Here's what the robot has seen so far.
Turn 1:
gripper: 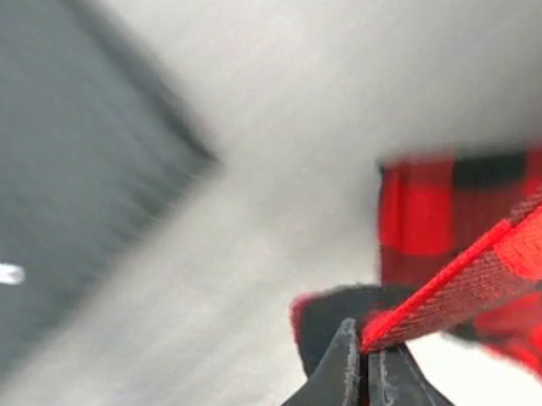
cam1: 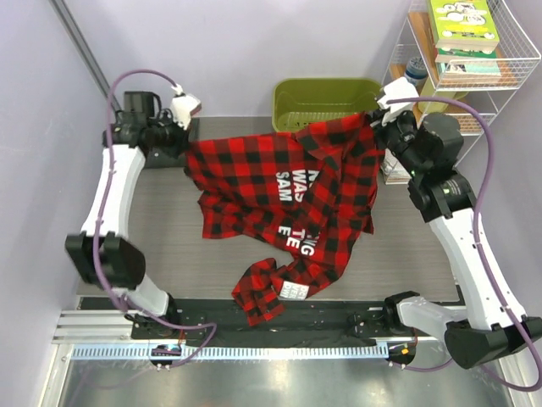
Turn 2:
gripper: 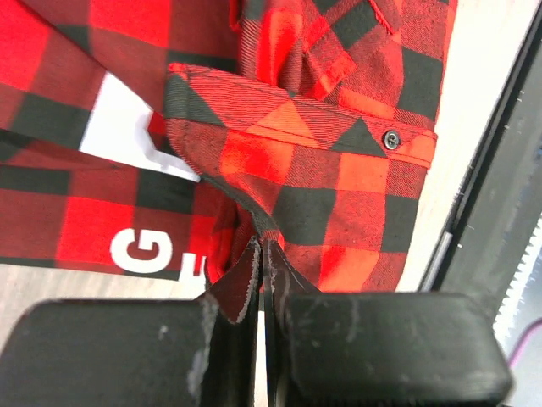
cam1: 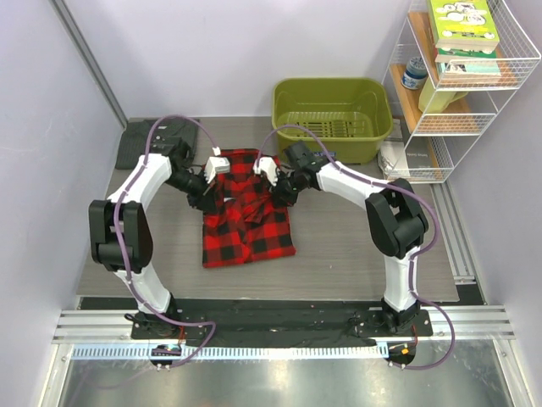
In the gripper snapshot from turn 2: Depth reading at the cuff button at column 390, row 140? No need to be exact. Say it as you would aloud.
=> Twenty-one centimetres.
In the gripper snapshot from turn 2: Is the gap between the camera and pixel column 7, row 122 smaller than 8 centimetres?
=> No.
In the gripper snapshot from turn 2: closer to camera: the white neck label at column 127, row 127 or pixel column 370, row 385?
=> Pixel column 370, row 385.
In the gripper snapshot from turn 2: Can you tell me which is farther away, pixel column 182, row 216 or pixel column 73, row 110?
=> Pixel column 182, row 216.
